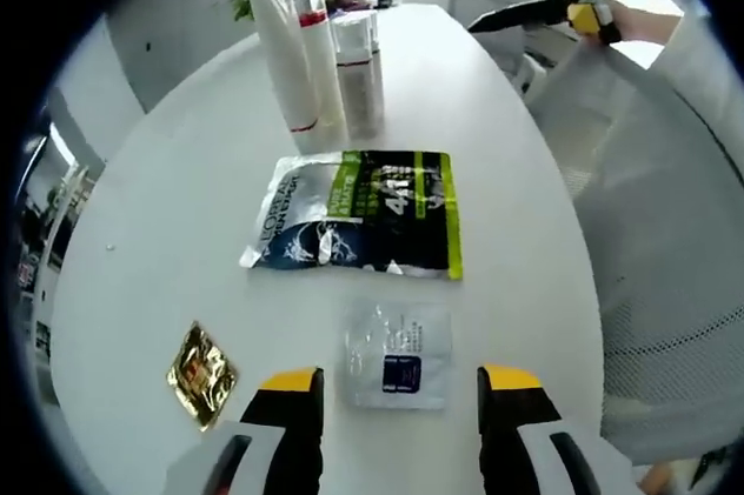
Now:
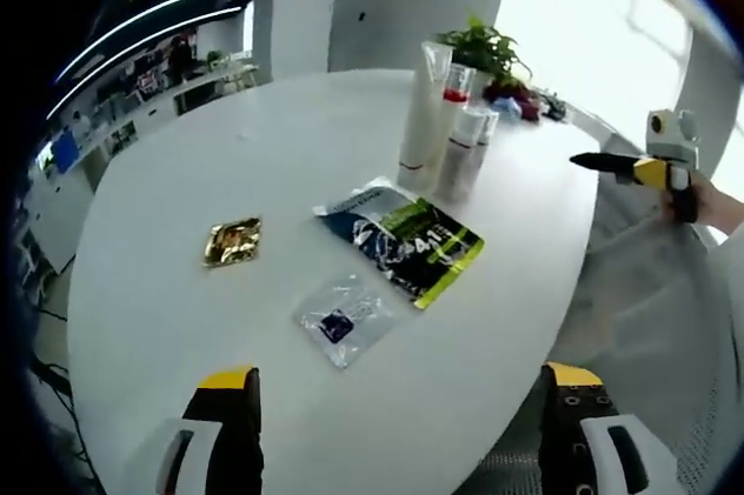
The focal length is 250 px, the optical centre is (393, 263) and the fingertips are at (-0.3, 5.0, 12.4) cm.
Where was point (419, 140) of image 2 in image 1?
[301, 89]
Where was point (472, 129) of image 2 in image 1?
[361, 40]
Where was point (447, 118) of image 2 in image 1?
[317, 46]
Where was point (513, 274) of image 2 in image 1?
[497, 170]
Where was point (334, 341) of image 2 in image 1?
[415, 389]
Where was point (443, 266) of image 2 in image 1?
[437, 211]
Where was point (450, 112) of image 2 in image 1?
[316, 38]
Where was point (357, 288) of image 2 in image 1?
[380, 313]
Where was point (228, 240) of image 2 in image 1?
[194, 380]
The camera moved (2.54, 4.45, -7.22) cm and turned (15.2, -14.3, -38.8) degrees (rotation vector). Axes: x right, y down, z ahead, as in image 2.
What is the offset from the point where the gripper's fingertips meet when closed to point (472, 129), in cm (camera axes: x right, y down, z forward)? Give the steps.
Match in image 1: (361, 40)
Lens distortion: too large to triangulate
Estimated depth ≈ 22.9 cm
Right of the camera ≈ 8.5 cm
Down from the camera ≈ -14.3 cm
From the fingertips = (right, down, depth) - fingertips = (8.5, -14.3, 22.9) - (-0.3, 5.0, 12.4) = (8.8, -19.3, 10.5) cm
Is that point where the fingertips would close? no
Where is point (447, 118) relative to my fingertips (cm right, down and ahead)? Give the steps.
Match in image 1: (317, 46)
Lens distortion: too large to triangulate
Estimated depth ≈ 25.4 cm
Right of the camera ≈ 6.5 cm
Down from the camera ≈ -17.3 cm
From the fingertips = (right, down, depth) - fingertips = (6.5, -17.3, 25.4) - (-0.3, 5.0, 12.4) = (6.8, -22.3, 13.0) cm
Is that point where the fingertips would close? no
